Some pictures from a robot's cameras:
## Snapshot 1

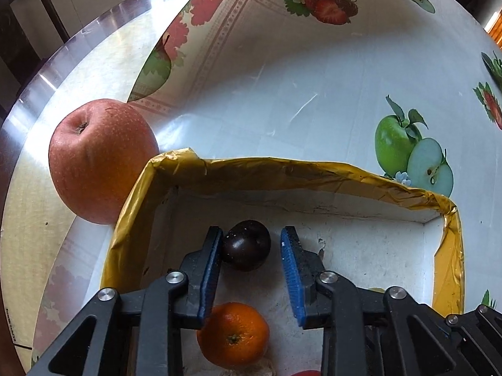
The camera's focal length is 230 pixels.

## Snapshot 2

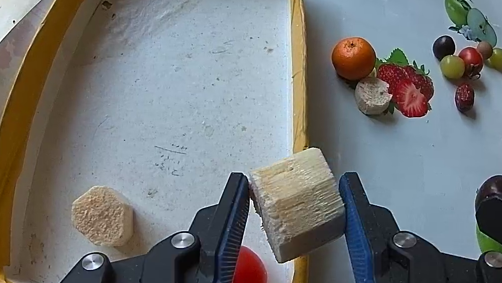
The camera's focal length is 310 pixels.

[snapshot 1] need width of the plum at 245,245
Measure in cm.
The physical width of the plum at 245,245 comes out to 2.3 cm.
